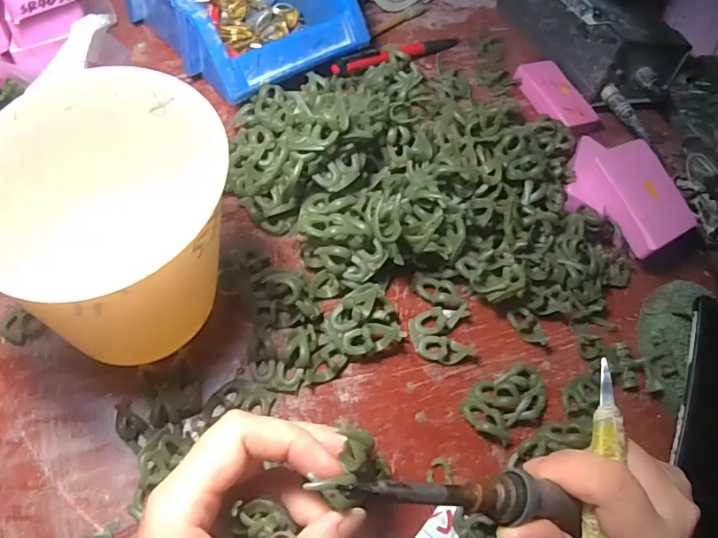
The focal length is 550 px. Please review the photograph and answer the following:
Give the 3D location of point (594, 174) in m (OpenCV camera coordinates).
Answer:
(0.175, -0.074, 0.372)

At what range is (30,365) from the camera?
264 mm

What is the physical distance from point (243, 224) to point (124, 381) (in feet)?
0.392

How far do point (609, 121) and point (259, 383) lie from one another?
384 millimetres

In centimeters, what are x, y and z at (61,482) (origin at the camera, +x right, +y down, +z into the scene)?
(-15.6, 11.1, 24.1)

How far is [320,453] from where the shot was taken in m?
0.202

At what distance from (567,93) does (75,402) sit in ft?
1.427

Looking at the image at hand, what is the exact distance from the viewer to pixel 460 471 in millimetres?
290

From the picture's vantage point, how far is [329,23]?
36.5cm

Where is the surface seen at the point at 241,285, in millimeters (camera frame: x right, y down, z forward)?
(-66, 9, 303)

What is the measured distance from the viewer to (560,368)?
332 mm

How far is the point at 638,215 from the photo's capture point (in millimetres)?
351

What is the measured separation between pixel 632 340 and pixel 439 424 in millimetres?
163

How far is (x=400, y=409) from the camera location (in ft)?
0.978

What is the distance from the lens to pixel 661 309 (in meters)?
0.346

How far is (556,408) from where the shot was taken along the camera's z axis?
1.044 ft
